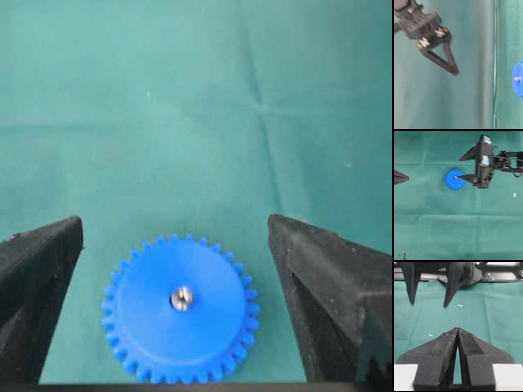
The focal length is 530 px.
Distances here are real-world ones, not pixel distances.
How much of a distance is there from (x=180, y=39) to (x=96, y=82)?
0.258ft

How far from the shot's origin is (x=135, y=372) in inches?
11.67

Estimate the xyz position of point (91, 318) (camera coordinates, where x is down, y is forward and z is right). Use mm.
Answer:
(76, 326, -64)

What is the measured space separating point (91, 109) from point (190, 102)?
74mm

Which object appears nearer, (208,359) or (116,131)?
(208,359)

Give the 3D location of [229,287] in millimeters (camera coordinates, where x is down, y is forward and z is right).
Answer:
(51, 297, 19)

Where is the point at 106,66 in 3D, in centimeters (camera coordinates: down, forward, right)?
(-10.2, 41.6, -7.0)

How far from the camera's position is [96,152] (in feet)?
1.24

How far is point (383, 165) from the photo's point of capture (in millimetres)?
385

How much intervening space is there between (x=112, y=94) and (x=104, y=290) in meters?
0.15

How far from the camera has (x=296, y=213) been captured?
361 millimetres

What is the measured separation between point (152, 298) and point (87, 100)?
178 millimetres

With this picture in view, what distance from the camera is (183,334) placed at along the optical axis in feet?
0.93

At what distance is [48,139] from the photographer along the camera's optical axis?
1.252ft

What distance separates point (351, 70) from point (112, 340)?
0.913 feet

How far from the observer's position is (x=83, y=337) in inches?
12.67

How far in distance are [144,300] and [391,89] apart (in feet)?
0.86

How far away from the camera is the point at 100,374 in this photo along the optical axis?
31.4cm

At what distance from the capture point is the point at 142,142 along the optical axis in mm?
383

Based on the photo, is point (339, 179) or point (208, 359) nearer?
point (208, 359)

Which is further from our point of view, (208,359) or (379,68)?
(379,68)
